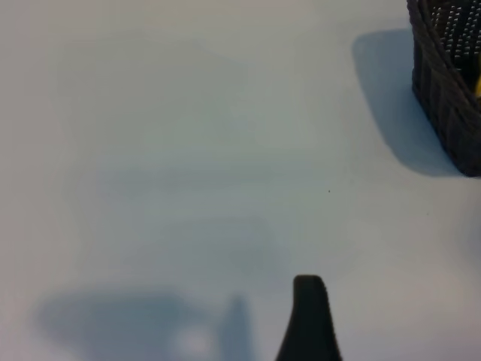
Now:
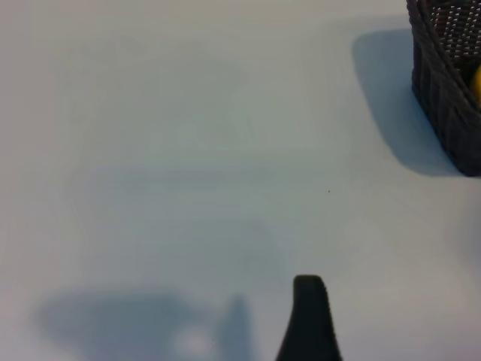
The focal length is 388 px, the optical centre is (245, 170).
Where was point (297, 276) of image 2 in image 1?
[297, 276]
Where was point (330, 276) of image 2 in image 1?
[330, 277]
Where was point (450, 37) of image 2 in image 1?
[450, 37]
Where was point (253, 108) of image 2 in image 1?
[253, 108]
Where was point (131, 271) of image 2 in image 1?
[130, 270]
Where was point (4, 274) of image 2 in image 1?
[4, 273]
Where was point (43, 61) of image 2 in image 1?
[44, 60]
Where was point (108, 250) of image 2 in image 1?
[107, 249]
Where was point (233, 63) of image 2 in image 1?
[233, 63]
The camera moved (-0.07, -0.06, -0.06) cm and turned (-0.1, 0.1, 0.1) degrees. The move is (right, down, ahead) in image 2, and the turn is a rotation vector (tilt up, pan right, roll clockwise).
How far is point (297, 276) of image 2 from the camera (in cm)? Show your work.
In image 1: (297, 276)
Lens distortion: small
Corrected for the turn = (297, 276) rotated by (0.1, -0.1, -0.1) degrees = (296, 275)
Disparity in x = 296 - 297 = -1 px, too small to triangulate
Depth by eye ≈ 26.7 cm
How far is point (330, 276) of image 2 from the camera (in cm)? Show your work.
In image 1: (330, 277)
Lens distortion: small
Corrected for the turn = (330, 277) rotated by (0.1, -0.1, -0.1) degrees = (329, 276)
Disparity in x = 329 - 330 = -1 px, too small to triangulate
Depth by eye ≈ 27.1 cm
